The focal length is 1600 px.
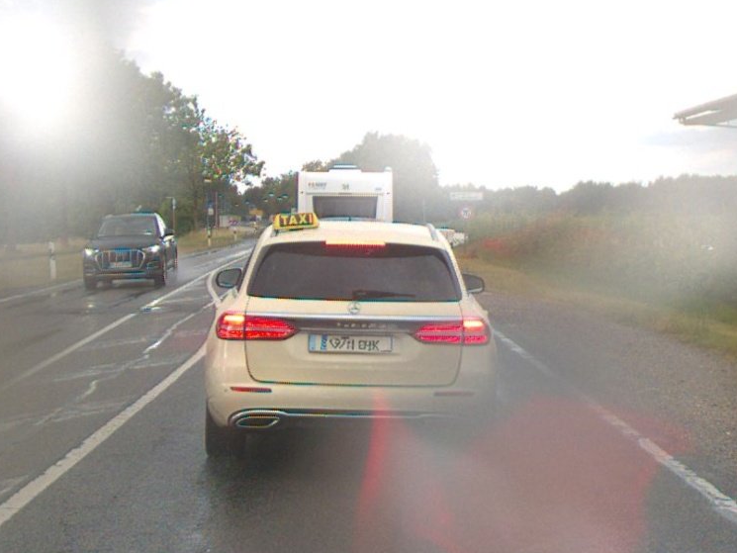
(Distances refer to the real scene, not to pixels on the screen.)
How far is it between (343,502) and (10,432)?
12.2 feet

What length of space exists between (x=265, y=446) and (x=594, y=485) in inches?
75.2

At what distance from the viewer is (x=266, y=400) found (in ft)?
30.0

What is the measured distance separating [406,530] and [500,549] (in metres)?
1.01

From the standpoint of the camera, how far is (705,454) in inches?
437

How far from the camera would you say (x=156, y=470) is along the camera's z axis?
32.1 ft

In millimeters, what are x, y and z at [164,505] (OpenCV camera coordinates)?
(-1112, 1184, 8765)

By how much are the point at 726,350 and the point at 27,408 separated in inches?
420

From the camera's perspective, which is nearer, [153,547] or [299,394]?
[153,547]

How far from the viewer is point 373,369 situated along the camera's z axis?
9.19m

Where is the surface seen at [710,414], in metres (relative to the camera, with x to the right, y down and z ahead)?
(2.91, 1.11, 13.62)

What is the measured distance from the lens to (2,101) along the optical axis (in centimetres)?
7200

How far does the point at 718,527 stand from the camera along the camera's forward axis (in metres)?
8.02

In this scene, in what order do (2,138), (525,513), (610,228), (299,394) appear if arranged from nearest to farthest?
(525,513) < (299,394) < (610,228) < (2,138)

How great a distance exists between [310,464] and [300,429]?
0.26 meters

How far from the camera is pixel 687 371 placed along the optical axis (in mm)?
17576

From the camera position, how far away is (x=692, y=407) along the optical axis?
551 inches

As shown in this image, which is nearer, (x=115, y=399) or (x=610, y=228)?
(x=115, y=399)

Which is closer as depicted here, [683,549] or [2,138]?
[683,549]

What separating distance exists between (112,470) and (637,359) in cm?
1009

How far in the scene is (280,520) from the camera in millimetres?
8533

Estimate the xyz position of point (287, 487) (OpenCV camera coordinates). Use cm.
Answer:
(-46, 115, 918)

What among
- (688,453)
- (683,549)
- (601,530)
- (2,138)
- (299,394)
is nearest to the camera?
(683,549)
